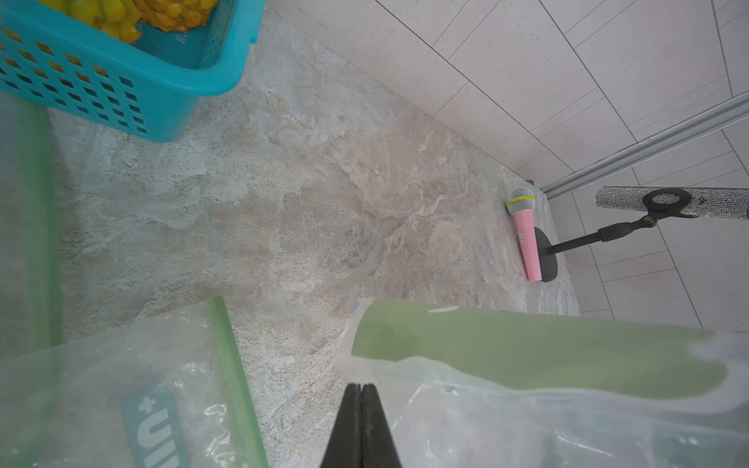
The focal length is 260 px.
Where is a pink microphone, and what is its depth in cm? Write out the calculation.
Location: (521, 203)
Opposite edges: (519, 188), (527, 276)
Size in pixels = sqrt((527 - 519)^2 + (276 - 188)^2) = 88 px
Physical size ≈ 16.5 cm
Distance from the camera = focal length * physical size / size in pixels = 260 * 16.5 / 88 = 48.8 cm
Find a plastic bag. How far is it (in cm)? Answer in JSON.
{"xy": [136, 395], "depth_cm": 15.5}
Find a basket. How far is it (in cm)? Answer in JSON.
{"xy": [139, 108], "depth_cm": 16.5}
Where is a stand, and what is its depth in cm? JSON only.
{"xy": [659, 210], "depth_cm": 42.1}
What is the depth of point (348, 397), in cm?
8.4
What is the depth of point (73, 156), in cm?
17.9
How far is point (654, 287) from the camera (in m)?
0.561
